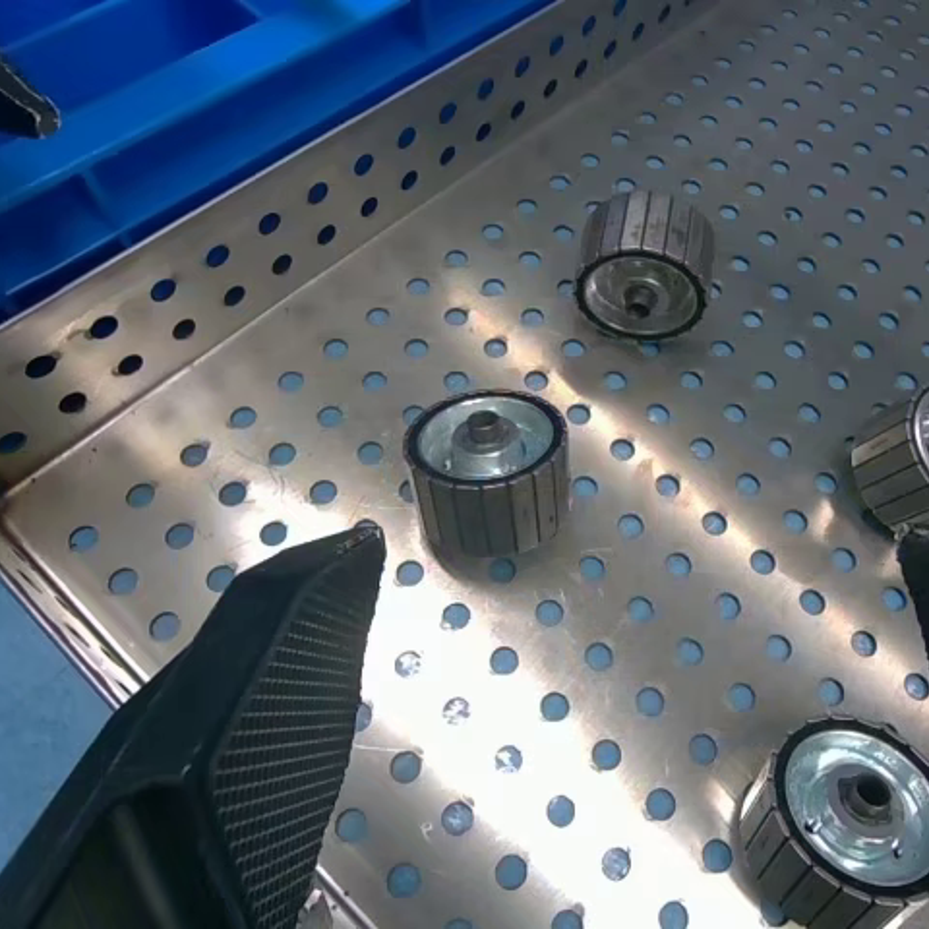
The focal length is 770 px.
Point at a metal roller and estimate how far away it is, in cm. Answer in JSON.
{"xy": [490, 449], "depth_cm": 18.0}
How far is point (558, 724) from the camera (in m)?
0.183
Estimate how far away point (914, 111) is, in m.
0.314
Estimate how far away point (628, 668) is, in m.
0.191
